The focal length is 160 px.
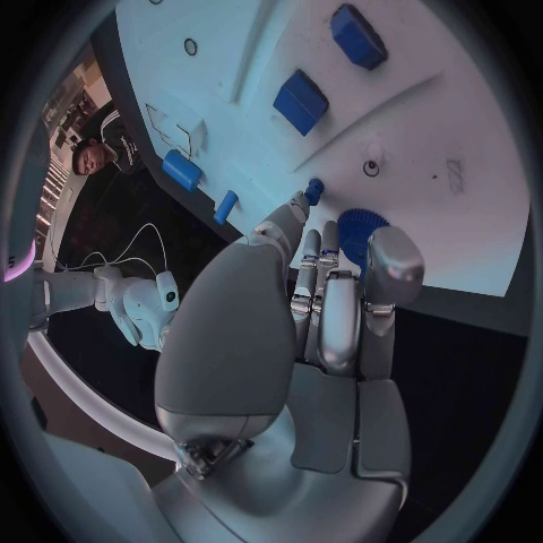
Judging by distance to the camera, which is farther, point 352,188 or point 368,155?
point 352,188

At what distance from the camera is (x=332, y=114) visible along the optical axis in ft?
0.204

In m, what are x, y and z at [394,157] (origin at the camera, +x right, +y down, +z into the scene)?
(0.070, -0.053, 0.064)

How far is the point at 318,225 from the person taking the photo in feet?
0.548

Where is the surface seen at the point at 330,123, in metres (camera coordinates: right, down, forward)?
(0.031, -0.066, 0.067)

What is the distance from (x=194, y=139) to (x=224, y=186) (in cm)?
8.0

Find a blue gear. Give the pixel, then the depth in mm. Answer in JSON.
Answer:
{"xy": [362, 236], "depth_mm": 116}

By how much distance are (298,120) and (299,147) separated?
0.034 metres

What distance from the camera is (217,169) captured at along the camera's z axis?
18.1 cm

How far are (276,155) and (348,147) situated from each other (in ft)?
0.183

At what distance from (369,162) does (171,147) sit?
27.5 centimetres

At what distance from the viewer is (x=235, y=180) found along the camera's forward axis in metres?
0.181

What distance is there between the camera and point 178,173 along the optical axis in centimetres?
19.2

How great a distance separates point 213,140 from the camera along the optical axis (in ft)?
0.458

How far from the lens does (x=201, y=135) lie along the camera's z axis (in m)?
0.134

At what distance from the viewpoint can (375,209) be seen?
103 millimetres

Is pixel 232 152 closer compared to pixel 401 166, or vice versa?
pixel 401 166

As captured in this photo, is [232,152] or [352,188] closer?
[352,188]
